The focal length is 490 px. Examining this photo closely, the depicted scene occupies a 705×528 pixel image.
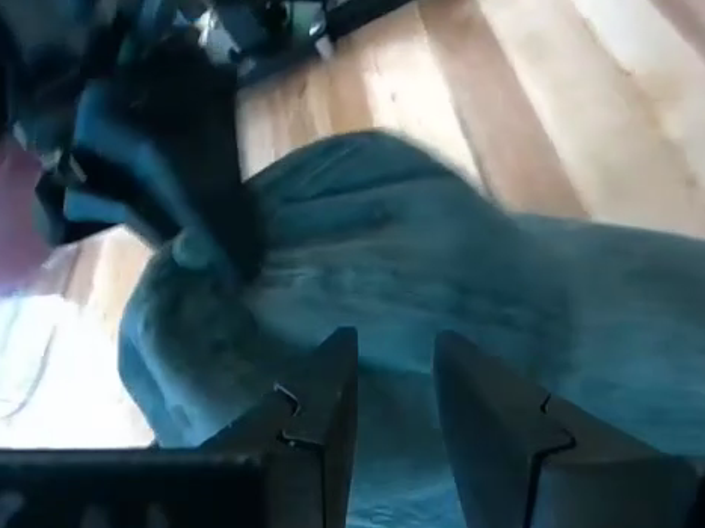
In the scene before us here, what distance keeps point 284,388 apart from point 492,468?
34 mm

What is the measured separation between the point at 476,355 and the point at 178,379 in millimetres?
84

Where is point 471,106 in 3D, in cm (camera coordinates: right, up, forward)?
(7.9, 10.4, 32.1)

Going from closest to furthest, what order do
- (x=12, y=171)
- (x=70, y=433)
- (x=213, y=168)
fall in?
(x=213, y=168) → (x=70, y=433) → (x=12, y=171)

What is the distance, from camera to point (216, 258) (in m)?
0.147

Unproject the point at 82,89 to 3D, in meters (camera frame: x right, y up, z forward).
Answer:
(-0.086, 0.056, 0.158)

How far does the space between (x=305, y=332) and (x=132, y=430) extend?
0.213 metres

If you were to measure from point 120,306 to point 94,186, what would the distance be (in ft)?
0.731

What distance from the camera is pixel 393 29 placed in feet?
1.330

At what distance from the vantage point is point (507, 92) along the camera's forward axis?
1.027ft

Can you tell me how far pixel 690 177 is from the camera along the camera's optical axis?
0.759 feet

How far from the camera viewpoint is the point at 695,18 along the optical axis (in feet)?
0.914

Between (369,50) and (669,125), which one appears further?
(369,50)

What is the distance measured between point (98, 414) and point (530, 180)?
30.8 cm

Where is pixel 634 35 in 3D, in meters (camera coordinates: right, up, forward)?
(0.171, 0.139, 0.292)

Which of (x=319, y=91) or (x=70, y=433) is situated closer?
(x=70, y=433)

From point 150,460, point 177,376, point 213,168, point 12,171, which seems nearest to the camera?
point 150,460

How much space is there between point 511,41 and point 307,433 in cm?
34.7

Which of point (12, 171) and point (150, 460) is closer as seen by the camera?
point (150, 460)

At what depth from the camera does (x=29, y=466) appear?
1.35 inches

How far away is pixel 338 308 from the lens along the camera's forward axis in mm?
150

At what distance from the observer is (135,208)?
0.550 feet

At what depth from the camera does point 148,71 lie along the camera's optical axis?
168 mm
